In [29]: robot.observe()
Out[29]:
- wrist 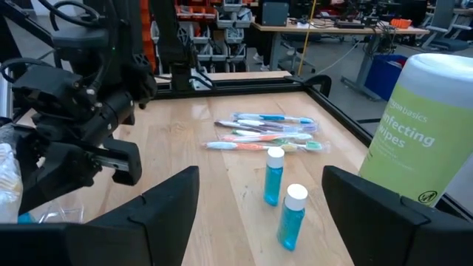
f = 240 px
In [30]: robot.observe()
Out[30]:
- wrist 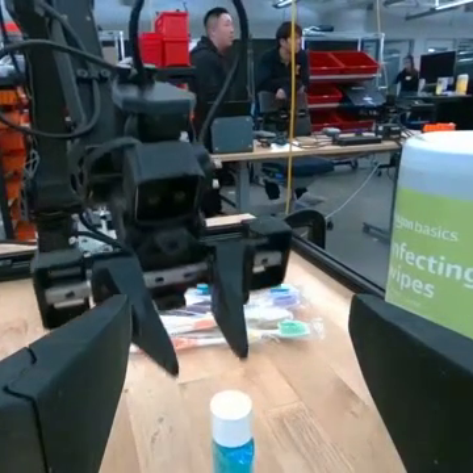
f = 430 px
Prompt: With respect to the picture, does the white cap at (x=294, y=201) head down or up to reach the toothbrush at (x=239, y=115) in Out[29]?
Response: Up

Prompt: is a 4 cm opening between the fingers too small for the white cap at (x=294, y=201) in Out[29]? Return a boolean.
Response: False

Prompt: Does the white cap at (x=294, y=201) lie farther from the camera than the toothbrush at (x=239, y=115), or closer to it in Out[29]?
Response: Closer

